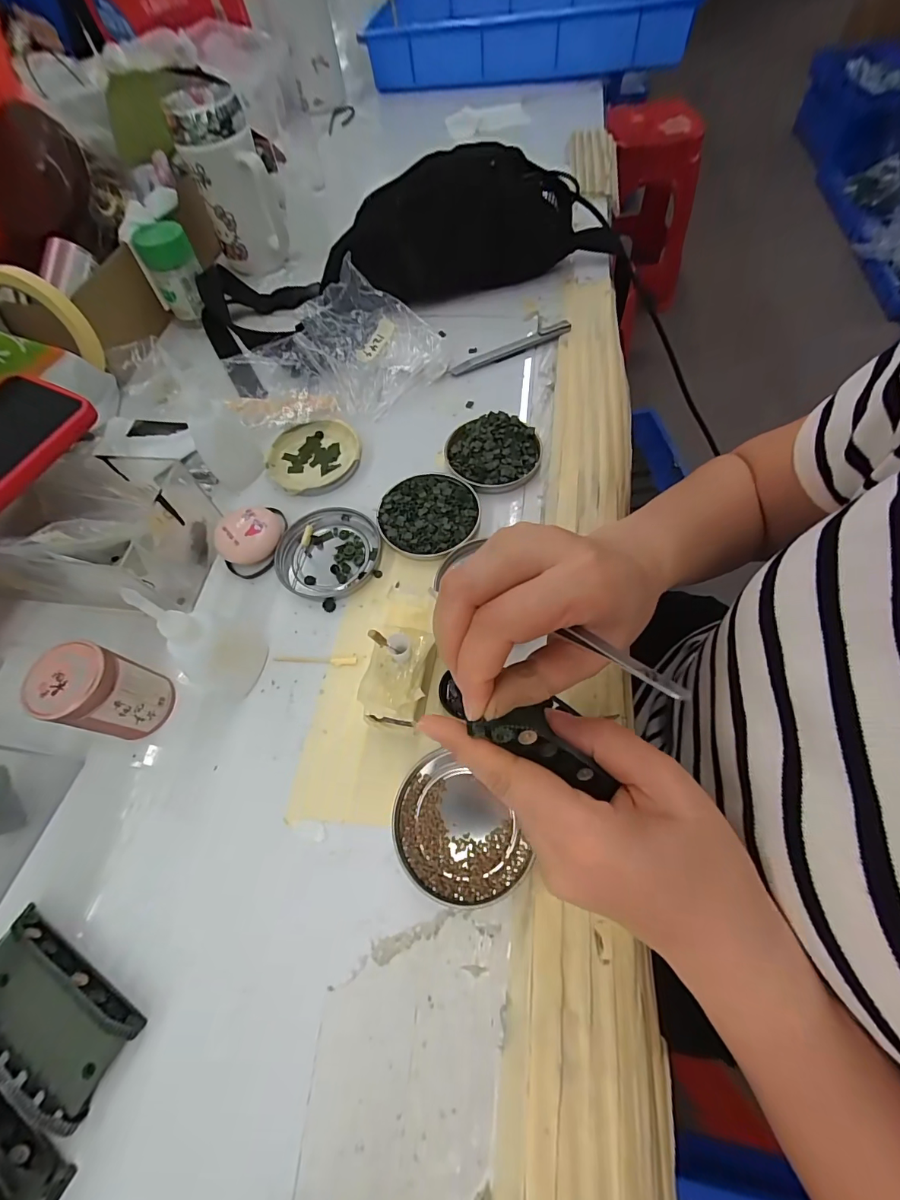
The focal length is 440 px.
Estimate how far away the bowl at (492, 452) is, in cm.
36.4
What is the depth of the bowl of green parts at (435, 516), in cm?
34.2
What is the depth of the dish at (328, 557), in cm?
33.6
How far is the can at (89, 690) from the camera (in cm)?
26.8
